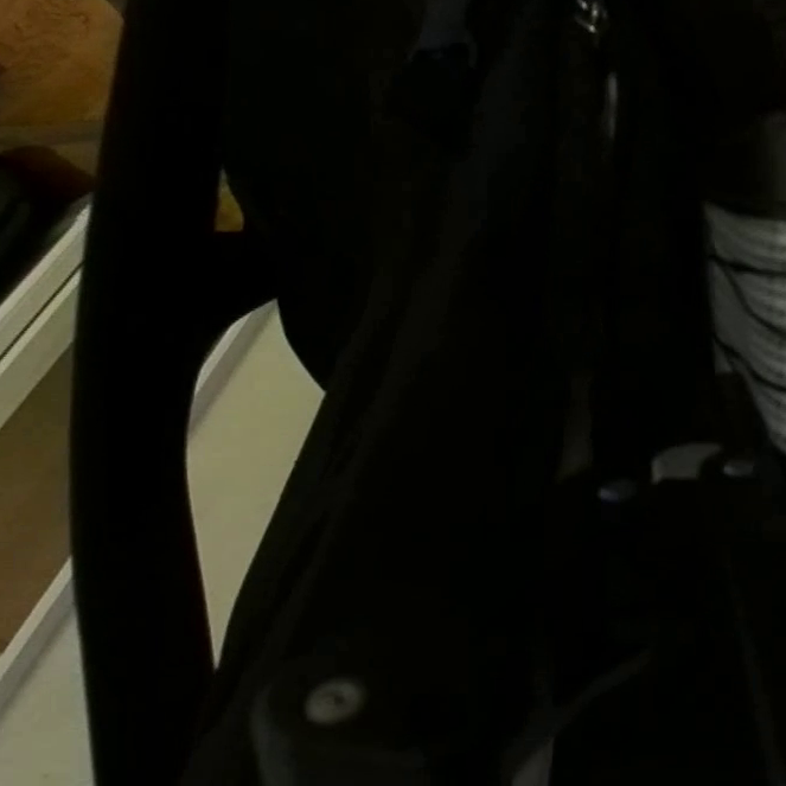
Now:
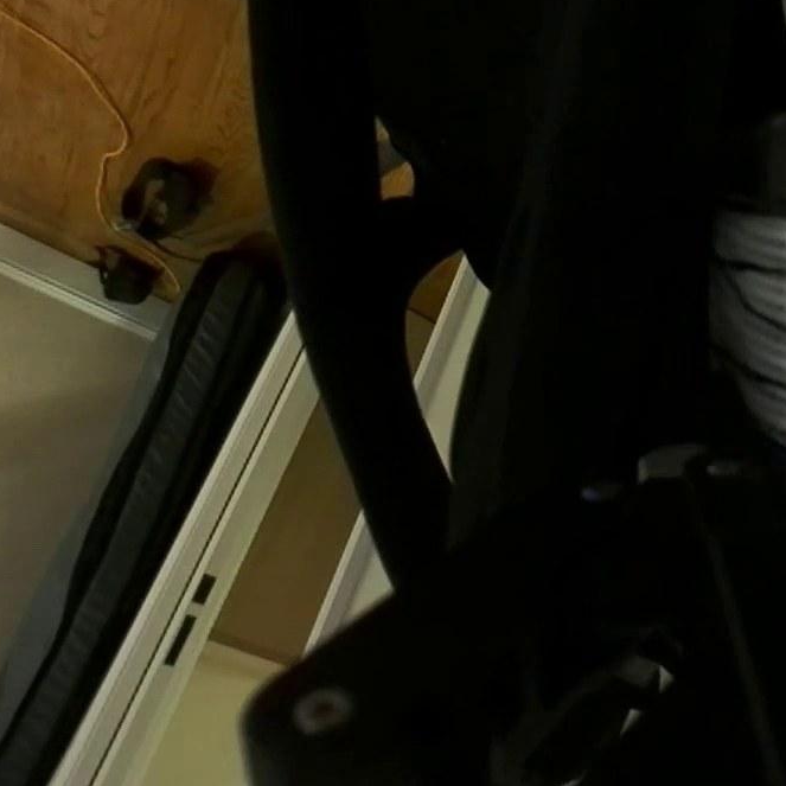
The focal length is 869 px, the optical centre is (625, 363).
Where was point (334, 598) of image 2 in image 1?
[45, 613]
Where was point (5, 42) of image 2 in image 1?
out of view
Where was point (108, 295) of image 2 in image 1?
out of view
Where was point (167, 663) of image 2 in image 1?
out of view
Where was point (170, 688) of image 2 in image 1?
out of view
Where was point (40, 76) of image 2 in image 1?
out of view
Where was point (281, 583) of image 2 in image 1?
out of view
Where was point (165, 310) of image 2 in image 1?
out of view
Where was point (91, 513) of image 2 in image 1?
out of view
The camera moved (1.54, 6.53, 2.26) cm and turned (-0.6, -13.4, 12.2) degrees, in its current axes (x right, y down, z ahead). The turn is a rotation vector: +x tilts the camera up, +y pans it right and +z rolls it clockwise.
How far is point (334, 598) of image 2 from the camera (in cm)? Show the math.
Same point in image 1: (45, 613)
Lens distortion: small
Corrected for the turn = (45, 613) rotated by (0.6, 13.4, -12.2) degrees = (358, 661)
Parallax in y = 661 - 598 = 63 px
Pixels from centre = 661 - 363 = 298 px
Depth = (focal length × move down - pixels from centre × move ahead) / parallax = (869 × 6.53 - 298 × 2.26) / 63 = (5674.57 - 673.48) / 63 = 5001.09 / 63 = 79.4 cm
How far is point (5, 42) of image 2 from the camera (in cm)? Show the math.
Same point in image 1: out of view, so can't triangulate
Depth ≈ 185.2 cm
